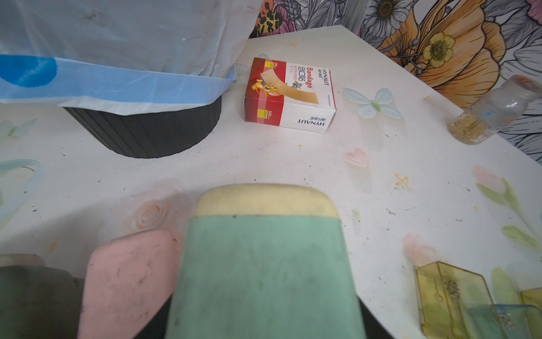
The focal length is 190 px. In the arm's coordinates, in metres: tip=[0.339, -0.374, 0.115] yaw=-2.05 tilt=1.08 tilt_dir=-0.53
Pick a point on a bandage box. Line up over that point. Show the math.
Bandage box: pixel (288, 96)
Spot straight below the gripper: (265, 271)
Gap right in the picture ~ 0.041 m
Gap up in the picture ~ 0.223 m
Picture right, in the arm's axes = (cos(yaw), sin(yaw)) = (cos(-2.05), sin(-2.05)) = (-0.461, -0.887)
Picture up, in the arm's axes = (-sin(yaw), cos(yaw)) = (0.887, -0.461)
Move = gap right * picture right + gap up * picture up = 0.041 * (-0.461, -0.887) + 0.223 * (0.887, -0.461) = (0.179, -0.139) m
New position = tip + move = (0.339, -0.374) + (0.179, -0.139) = (0.518, -0.513) m
Length of the move = sqrt(0.179**2 + (-0.139)**2) = 0.227 m
Lined up to begin with (within 0.02 m)? 0.227 >= 0.02, so no
